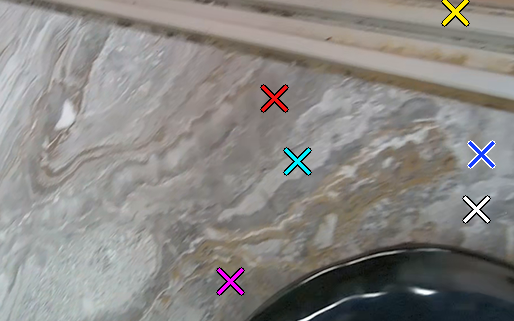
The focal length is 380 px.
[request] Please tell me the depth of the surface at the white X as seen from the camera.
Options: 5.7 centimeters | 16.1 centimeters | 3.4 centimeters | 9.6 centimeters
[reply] 16.1 centimeters
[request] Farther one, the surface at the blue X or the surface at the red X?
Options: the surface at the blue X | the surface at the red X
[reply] the surface at the red X
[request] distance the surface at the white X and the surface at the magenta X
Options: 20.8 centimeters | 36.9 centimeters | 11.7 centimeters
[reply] 11.7 centimeters
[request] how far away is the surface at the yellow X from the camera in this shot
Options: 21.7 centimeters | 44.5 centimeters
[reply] 21.7 centimeters
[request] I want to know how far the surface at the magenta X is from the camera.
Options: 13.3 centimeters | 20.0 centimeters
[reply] 20.0 centimeters
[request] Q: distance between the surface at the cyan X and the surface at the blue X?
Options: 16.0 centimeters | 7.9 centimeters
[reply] 7.9 centimeters
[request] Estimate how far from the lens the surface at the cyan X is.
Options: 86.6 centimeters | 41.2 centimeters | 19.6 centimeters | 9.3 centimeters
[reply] 19.6 centimeters
